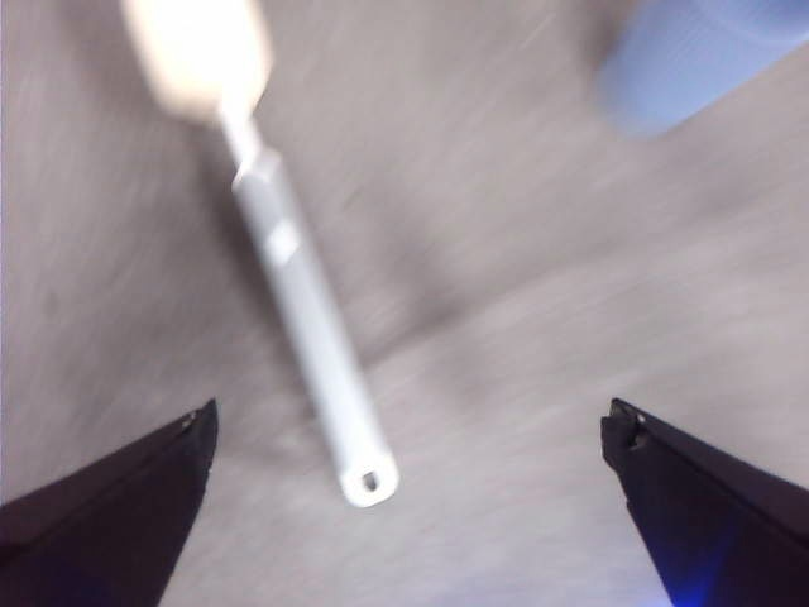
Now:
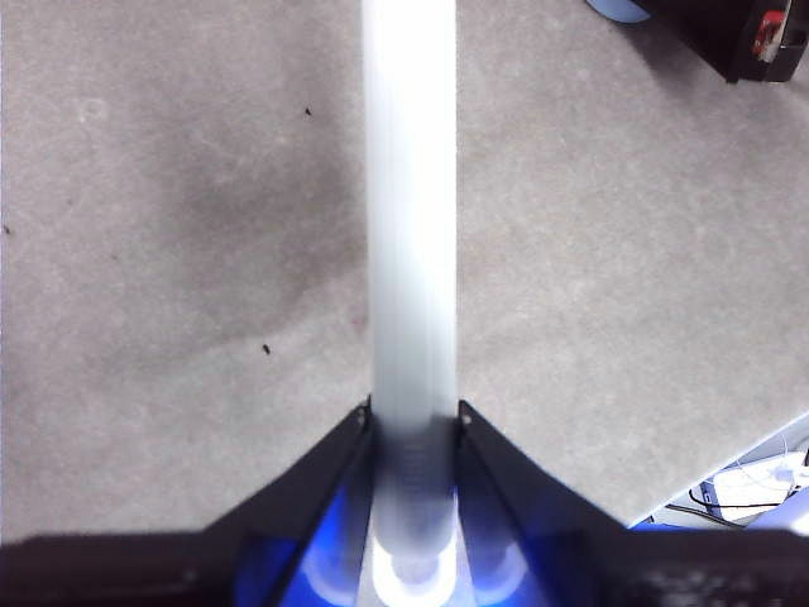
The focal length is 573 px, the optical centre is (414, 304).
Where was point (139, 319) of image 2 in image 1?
[181, 397]
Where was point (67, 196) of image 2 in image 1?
[118, 268]
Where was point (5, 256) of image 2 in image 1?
[50, 326]
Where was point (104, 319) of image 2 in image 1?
[145, 396]
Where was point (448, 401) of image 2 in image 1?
moved
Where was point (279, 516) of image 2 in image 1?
on the gripper
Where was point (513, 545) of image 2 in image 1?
on the gripper
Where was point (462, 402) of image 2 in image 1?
on the gripper
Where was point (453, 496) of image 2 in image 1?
moved
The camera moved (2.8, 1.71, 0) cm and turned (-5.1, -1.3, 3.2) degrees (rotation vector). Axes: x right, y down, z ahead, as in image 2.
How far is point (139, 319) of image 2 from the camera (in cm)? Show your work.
In image 1: (181, 397)
Lens distortion: small
Corrected for the turn = (181, 397) rotated by (5.1, 1.3, -3.2) degrees = (203, 357)
Parallax in x = 203 - 139 = 64 px
Pixels from centre = 203 - 414 = -211 px
Depth = (focal length * move right - pixels from centre * move ahead) / parallax = (573 * 2.8 - (-211) * 0) / 64 = (1604.4 - 0) / 64 = 1604.4 / 64 = 25.1 cm
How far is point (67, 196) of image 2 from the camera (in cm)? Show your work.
In image 1: (118, 268)
Lens distortion: small
Corrected for the turn = (118, 268) rotated by (5.1, 1.3, -3.2) degrees = (129, 233)
Parallax in x = 129 - 67 = 62 px
Pixels from centre = 129 - 414 = -285 px
Depth = (focal length * move right - pixels from centre * move ahead) / parallax = (573 * 2.8 - (-285) * 0) / 62 = (1604.4 - 0) / 62 = 1604.4 / 62 = 25.9 cm
